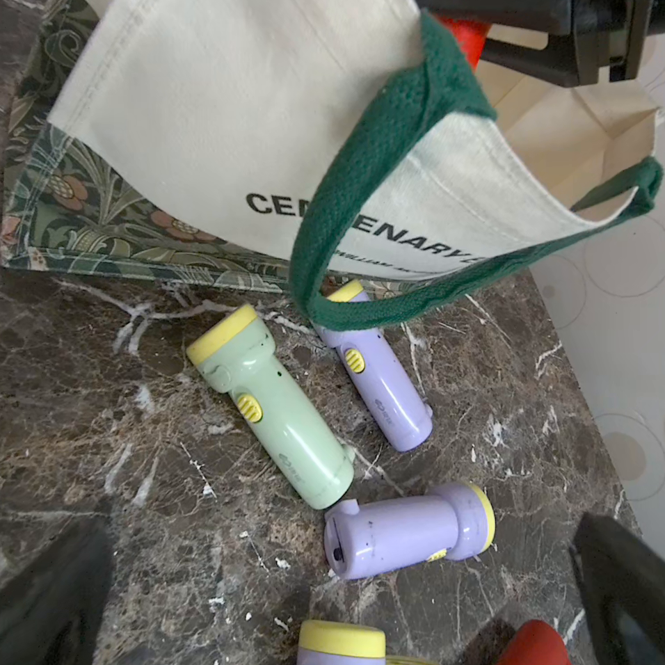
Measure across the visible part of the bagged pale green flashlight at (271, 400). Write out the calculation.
Physical span ≈ 11.8 cm
Edge pixels: (215, 326), (342, 494)
Span in pixels = √((342 − 215)² + (494 − 326)²) = 211 px
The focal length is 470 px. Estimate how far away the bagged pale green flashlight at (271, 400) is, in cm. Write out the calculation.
Distance from the camera = focal length × physical span ÷ span in pixels = 470 × 11.8 ÷ 211 = 26.3 cm
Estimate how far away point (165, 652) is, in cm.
21.8
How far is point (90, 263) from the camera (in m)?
0.266
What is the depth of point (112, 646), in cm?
20.7
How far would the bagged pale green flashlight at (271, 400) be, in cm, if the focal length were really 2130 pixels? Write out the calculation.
Distance from the camera = focal length × physical span ÷ span in pixels = 2130 × 11.8 ÷ 211 = 119.1 cm
